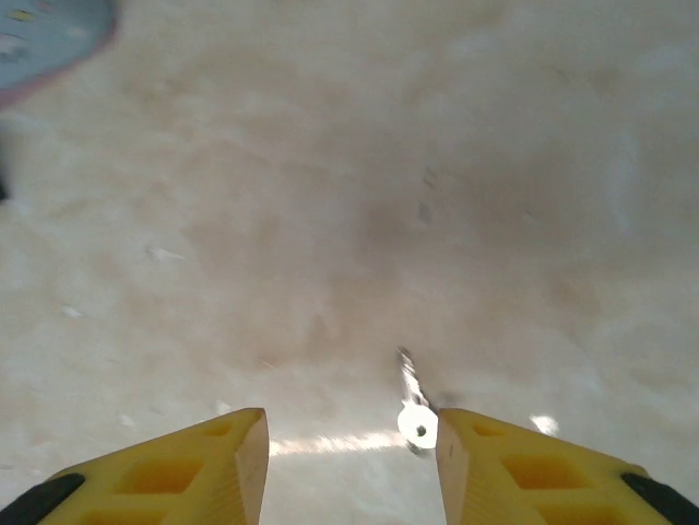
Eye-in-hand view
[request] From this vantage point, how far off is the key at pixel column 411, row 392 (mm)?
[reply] Around 177 millimetres
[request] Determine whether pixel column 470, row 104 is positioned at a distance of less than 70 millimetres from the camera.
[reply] No
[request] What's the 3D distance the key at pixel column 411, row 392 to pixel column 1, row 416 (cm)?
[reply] Around 19.4 centimetres
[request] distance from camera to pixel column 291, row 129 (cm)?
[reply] Around 17.7 centimetres
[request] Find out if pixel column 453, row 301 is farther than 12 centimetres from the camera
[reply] Yes
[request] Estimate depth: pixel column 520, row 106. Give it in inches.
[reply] Around 6.5 inches
